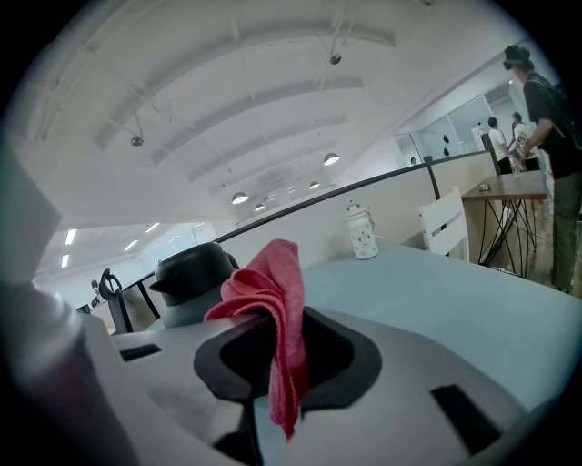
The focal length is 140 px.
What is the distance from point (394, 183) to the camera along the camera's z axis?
51.9 centimetres

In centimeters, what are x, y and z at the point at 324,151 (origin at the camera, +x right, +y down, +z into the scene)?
(135.4, -337.7, 478.2)

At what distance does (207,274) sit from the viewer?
0.425 feet

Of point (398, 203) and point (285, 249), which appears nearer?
point (285, 249)

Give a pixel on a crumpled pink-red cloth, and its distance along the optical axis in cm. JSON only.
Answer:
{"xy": [272, 299], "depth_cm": 9.1}

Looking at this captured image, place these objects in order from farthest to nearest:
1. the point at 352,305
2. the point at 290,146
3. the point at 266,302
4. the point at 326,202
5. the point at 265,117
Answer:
the point at 290,146, the point at 265,117, the point at 326,202, the point at 352,305, the point at 266,302

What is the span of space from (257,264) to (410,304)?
0.274 metres

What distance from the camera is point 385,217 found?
0.533 meters

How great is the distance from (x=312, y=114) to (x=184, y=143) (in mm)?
3358

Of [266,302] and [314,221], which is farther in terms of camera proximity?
[314,221]

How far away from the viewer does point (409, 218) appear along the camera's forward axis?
535mm

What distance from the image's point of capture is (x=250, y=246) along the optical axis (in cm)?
53.5

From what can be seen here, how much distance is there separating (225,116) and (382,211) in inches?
136.06

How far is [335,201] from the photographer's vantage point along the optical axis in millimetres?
524

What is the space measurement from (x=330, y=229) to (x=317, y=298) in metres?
0.291

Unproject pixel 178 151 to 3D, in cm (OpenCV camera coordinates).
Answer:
(-262.2, -203.3, 239.3)

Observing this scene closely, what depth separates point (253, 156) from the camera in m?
3.896

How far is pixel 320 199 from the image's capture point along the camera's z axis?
530mm
